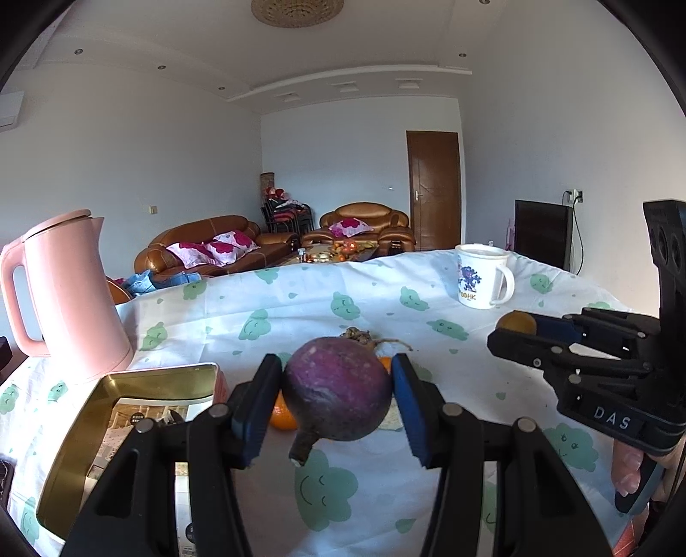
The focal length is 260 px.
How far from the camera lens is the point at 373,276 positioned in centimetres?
47.1

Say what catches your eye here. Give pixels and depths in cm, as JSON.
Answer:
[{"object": "round purple fruit", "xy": [337, 387], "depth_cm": 9.7}, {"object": "tablecloth", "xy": [265, 318], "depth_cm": 39.3}, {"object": "open gold-lined tin", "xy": [128, 387], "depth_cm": 20.4}]

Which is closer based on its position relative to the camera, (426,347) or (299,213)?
(426,347)

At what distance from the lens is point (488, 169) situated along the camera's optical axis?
2.80 meters

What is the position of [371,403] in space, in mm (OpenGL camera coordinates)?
(14, -44, -98)

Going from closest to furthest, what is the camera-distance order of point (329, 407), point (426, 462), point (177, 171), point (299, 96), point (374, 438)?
point (426, 462)
point (329, 407)
point (374, 438)
point (177, 171)
point (299, 96)

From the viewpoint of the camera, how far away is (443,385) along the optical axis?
239mm

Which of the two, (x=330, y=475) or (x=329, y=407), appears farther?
(x=330, y=475)

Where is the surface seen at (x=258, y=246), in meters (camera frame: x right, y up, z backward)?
(-1.002, 0.607, -3.261)

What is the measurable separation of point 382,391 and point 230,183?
4173mm

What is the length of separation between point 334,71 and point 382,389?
13.510 ft

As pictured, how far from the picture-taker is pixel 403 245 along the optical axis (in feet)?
10.84

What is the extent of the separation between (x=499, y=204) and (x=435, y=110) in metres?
2.13

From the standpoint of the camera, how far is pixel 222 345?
339 mm

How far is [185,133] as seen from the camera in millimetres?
2492

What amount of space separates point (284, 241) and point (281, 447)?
3439mm

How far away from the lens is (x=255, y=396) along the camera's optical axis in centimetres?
8.5

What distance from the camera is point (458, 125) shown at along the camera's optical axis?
339.2 centimetres
